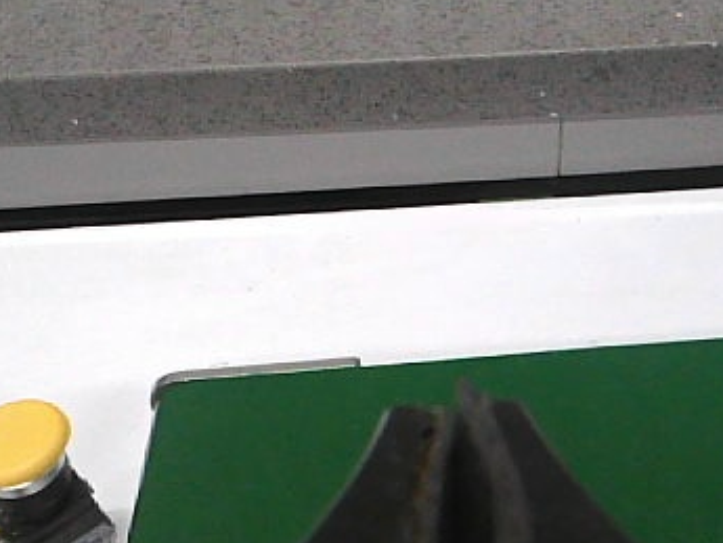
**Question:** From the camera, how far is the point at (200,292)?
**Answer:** About 545 mm.

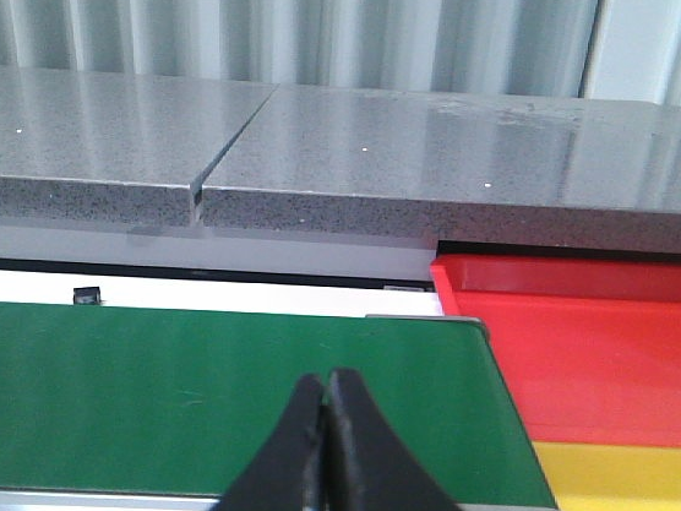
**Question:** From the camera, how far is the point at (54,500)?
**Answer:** About 241 mm.

